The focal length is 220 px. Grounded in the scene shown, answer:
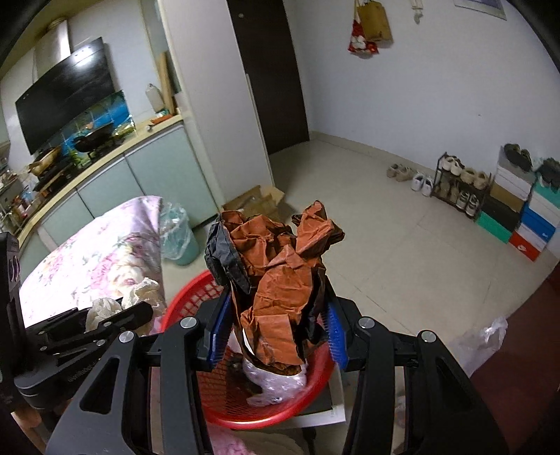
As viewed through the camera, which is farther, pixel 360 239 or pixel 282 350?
pixel 360 239

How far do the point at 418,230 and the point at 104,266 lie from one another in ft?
4.501

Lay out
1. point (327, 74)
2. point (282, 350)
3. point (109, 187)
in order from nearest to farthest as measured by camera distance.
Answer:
1. point (282, 350)
2. point (109, 187)
3. point (327, 74)

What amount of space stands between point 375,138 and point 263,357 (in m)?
2.015

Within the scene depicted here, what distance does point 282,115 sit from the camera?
6.561 feet

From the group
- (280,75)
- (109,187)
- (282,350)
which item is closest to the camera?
(282,350)

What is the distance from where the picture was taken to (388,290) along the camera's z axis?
865 mm

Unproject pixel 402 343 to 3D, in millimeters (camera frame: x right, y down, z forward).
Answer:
(49, 44, 65)

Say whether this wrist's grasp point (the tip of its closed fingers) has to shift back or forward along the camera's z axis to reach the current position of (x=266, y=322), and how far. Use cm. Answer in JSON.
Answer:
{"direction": "back", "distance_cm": 4.4}

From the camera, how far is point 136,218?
1.352ft

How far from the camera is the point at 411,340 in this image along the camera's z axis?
0.215 ft

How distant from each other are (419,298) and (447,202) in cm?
82.5

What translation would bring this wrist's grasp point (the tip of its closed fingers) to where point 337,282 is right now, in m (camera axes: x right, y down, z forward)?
(0.277, 0.206, 0.833)

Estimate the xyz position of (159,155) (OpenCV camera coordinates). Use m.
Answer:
(-0.666, -0.422, 1.031)

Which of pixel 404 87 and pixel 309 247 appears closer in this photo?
pixel 309 247

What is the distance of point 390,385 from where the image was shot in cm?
4.3

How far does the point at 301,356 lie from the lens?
0.287 ft

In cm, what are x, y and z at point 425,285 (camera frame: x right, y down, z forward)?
(69.9, 26.3, 82.1)

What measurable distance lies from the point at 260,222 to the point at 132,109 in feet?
5.758

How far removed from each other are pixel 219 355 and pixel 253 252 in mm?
49

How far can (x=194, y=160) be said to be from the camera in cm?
117.6

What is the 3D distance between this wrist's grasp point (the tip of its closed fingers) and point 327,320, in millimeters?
44

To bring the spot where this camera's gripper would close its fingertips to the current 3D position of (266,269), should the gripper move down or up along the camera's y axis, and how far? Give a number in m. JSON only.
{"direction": "up", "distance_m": 0.019}

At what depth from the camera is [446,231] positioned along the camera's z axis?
0.998m

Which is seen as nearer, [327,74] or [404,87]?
[404,87]

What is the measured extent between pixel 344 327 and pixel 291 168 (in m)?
1.870

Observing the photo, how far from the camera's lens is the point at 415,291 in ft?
2.691
